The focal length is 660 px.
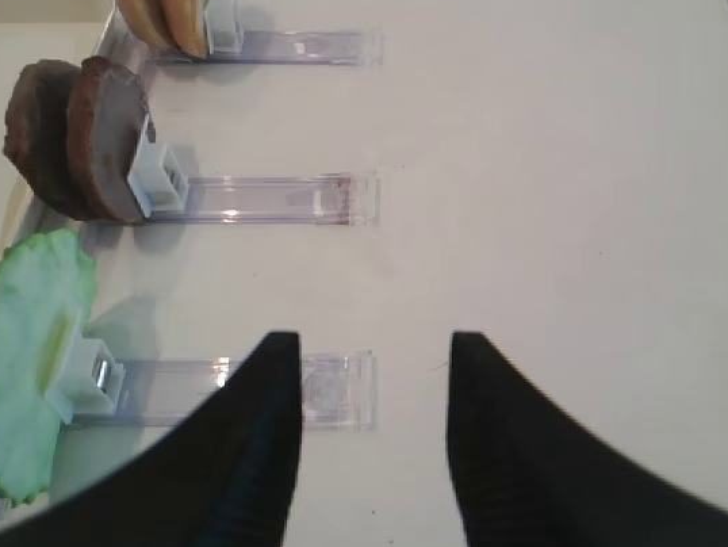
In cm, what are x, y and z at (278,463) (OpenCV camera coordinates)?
(-1.3, 2.8, 10.0)

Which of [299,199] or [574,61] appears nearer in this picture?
[299,199]

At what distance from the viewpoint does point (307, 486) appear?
31.3 cm

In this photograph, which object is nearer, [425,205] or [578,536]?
[578,536]

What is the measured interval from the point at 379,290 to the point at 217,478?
30.0 centimetres

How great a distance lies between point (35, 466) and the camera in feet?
0.939

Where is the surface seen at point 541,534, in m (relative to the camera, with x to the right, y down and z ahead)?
(0.017, 0.025, 0.065)

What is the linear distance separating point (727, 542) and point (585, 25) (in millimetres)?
516

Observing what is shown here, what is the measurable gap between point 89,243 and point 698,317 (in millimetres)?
347

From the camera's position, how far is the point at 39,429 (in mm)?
291

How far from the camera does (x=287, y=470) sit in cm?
10.9

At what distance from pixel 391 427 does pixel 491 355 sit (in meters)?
0.228

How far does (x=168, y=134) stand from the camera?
0.446 meters

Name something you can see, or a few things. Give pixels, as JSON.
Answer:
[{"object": "clear holder", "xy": [183, 393]}]

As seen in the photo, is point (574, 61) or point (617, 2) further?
point (617, 2)

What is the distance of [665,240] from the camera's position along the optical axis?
0.387 m

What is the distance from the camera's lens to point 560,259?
1.251 ft

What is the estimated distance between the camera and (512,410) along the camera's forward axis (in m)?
0.089
